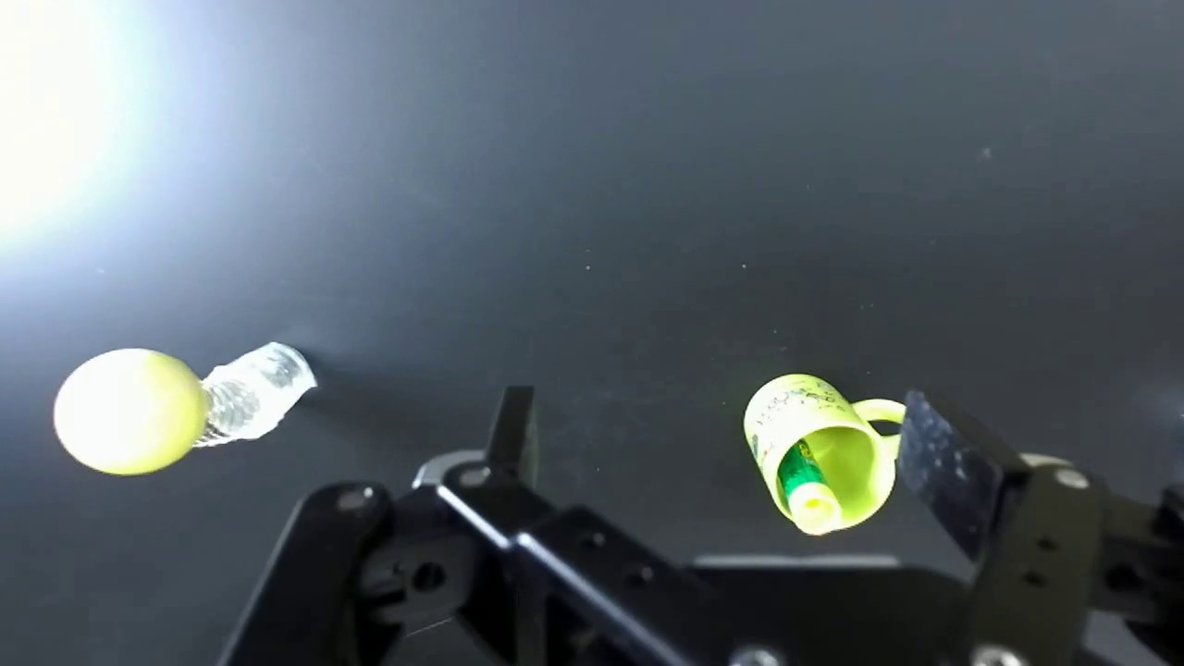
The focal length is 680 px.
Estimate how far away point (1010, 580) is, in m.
0.085
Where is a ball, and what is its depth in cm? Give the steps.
Location: (129, 405)
Edge pixels: (130, 349), (130, 474)
Size in the image = 474 - 349 = 125 px
Real size ≈ 7.2 cm
Distance from the camera = focal length × real size / size in the image = 680 × 7.2 / 125 = 39.2 cm
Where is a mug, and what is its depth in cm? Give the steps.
Location: (799, 410)
Edge pixels: (746, 434), (893, 480)
Size in the image = √((893 - 746)² + (480 - 434)²) = 154 px
Real size ≈ 10.9 cm
Distance from the camera = focal length × real size / size in the image = 680 × 10.9 / 154 = 48.1 cm
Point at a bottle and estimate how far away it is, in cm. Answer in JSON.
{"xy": [261, 382], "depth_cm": 48.3}
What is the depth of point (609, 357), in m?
0.548
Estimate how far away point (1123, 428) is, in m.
0.570
